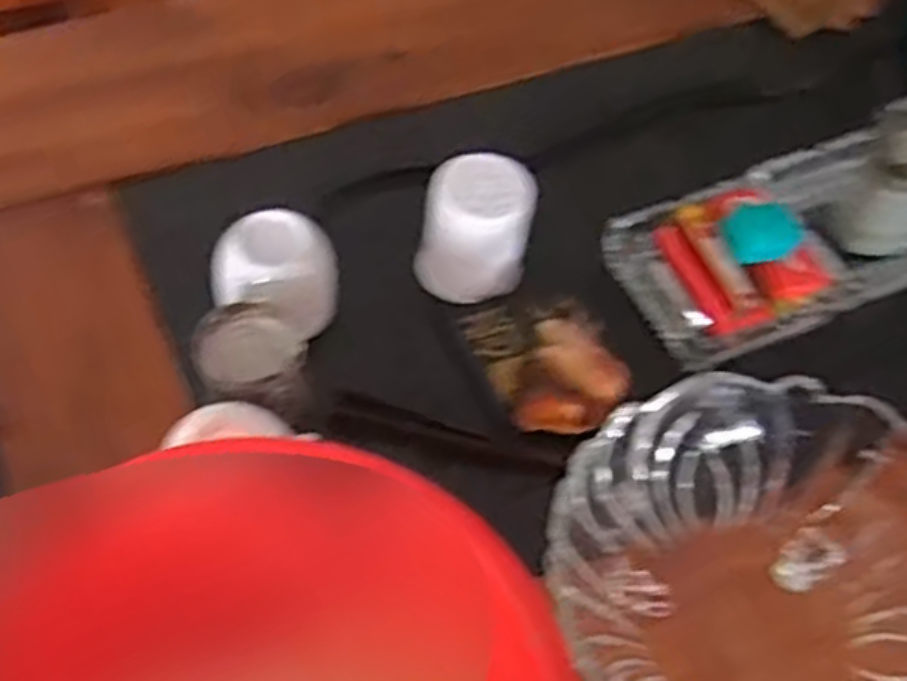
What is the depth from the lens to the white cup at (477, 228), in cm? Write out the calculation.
Opposite edges: (476, 152), (476, 303)
Real size parallel to the image plane ~ 10.3 cm
Size in pixels = 303 - 152 = 151 px
Focal length ~ 960 px
Depth = focal length * real size / size in pixels = 960 * 10.3 / 151 = 65.5 cm
